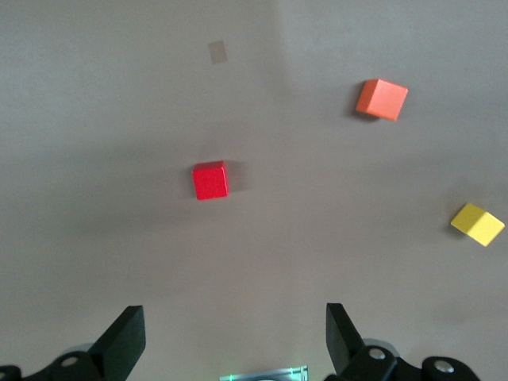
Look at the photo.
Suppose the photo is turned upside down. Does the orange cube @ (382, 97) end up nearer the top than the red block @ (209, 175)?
no
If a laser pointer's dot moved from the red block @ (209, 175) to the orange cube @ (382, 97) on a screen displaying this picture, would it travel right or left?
right
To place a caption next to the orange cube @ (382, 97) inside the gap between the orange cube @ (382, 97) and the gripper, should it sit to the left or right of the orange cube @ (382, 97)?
left
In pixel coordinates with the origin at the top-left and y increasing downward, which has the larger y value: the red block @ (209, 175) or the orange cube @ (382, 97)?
the red block
